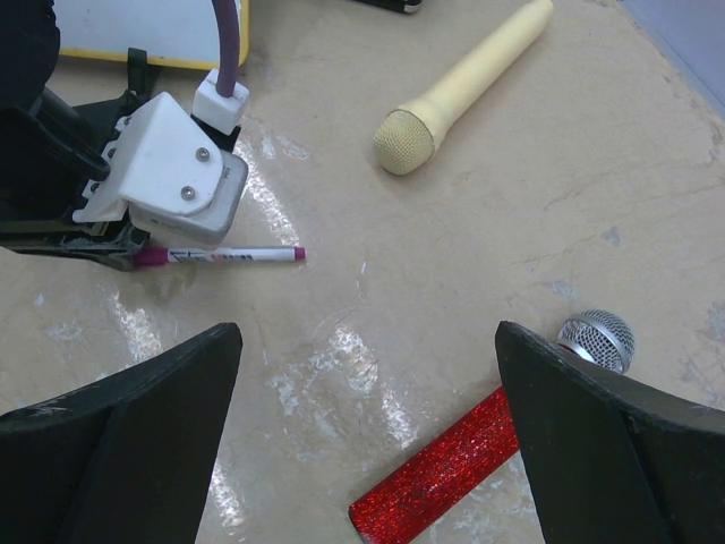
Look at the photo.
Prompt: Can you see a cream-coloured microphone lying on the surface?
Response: Yes, a cream-coloured microphone is lying near the top of the view.

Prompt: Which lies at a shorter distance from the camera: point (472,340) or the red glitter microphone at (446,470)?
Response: The red glitter microphone at (446,470) sits closer.

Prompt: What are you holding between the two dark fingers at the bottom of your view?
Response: Nothing

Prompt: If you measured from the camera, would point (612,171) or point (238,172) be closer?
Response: Point (238,172).

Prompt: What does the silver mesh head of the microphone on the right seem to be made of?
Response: Metal wire mesh

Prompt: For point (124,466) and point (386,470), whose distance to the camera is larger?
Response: Point (386,470) is deeper.

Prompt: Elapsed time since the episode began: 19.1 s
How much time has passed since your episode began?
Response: 19.1 seconds have passed since the episode began.

